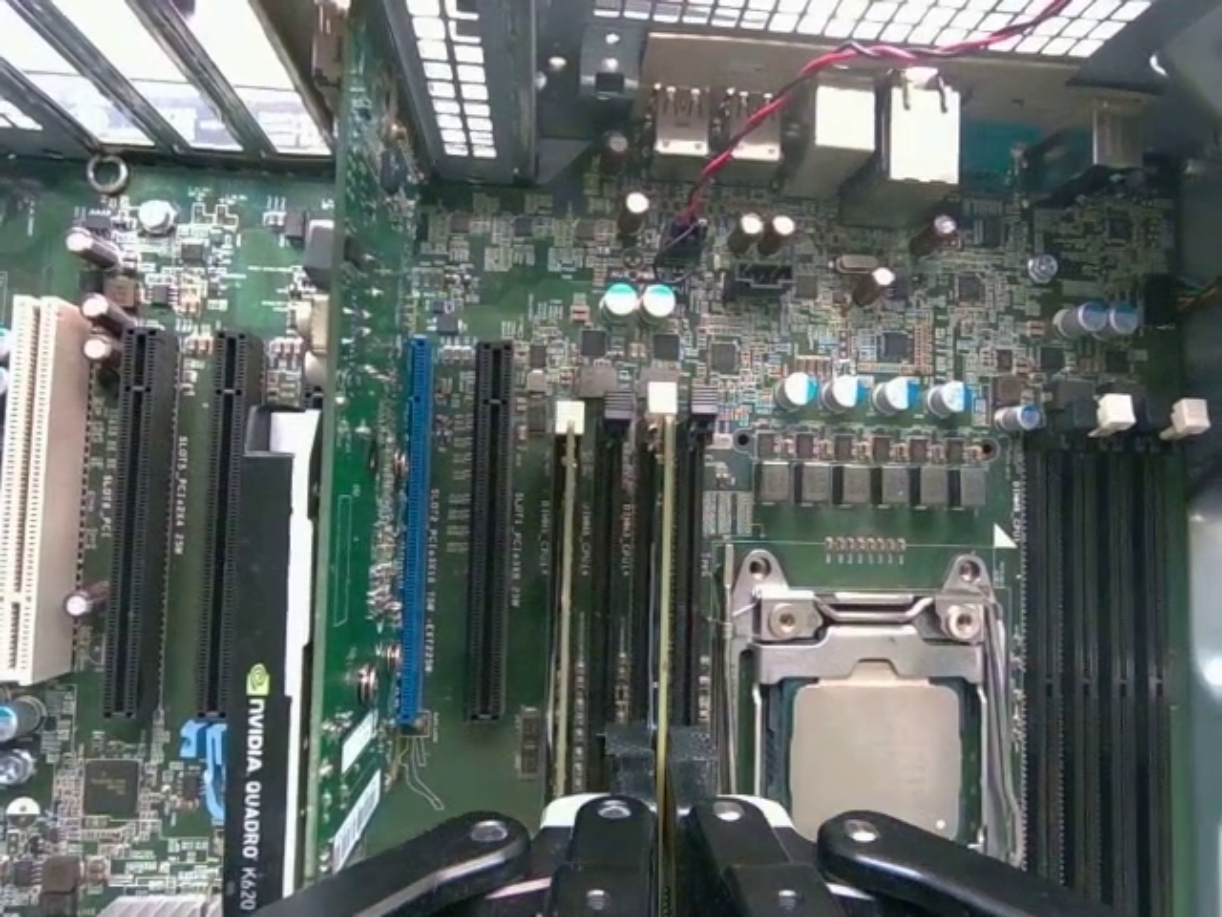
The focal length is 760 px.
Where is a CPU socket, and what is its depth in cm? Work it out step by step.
Location: (869, 709)
Edge pixels: (725, 700), (1009, 706)
Apparent size = sqrt((1009 - 725)**2 + (706 - 700)**2) = 284 px
Actual size ~ 7.5 cm
Distance = focal length * actual size / apparent size = 760 * 7.5 / 284 = 20.1 cm
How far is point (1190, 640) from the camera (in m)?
0.20
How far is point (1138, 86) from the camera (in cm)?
17.5
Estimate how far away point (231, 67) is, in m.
0.15
